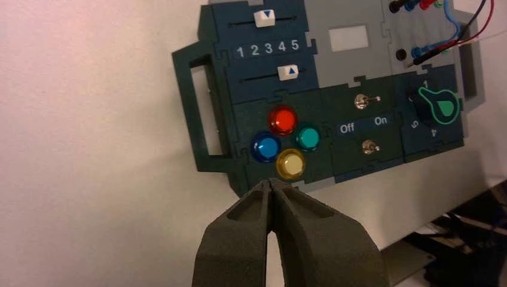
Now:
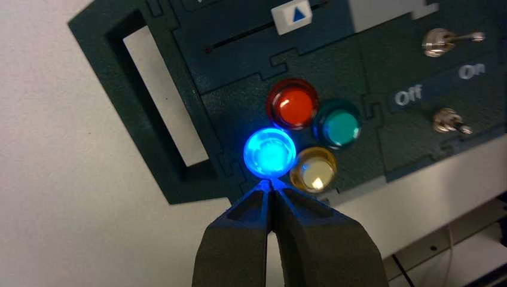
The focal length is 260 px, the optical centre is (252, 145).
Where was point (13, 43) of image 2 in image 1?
[102, 63]
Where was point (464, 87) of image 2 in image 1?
[377, 129]
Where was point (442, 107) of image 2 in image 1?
[366, 139]
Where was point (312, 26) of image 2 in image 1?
[297, 79]
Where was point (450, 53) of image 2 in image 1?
[367, 107]
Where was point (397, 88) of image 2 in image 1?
[341, 122]
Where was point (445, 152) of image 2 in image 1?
[369, 168]
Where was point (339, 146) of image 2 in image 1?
[307, 150]
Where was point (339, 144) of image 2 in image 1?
[307, 148]
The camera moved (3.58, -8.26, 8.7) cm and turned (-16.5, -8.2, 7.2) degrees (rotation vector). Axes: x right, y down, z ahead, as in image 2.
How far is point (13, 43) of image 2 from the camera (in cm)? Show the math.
Match in image 1: (102, 63)
Lens distortion: small
Without the rotation = (102, 63) rotated by (16.5, 8.2, -7.2) degrees = (119, 0)
Parallax in x = 119 - 13 = 106 px
Pixels from centre = 119 - 252 = -133 px
Depth = (focal length · move right - pixels from centre · move ahead) / parallax = (260 · 3.58 - (-133) · 8.7) / 106 = (930.8 - (-1157.1)) / 106 = 2087.9 / 106 = 19.7 cm
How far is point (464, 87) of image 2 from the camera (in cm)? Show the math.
Match in image 1: (377, 129)
Lens distortion: small
Without the rotation = (377, 129) rotated by (16.5, 8.2, -7.2) degrees = (430, 24)
Parallax in y = 24 - 87 = -63 px
Pixels from centre = 24 - 145 = -121 px
Depth = (focal length · move down - pixels from centre · move ahead) / parallax = (260 · (-8.26) - (-121) · 8.7) / (-63) = (-2147.6 - (-1052.7)) / (-63) = -1094.9 / (-63) = 17.4 cm
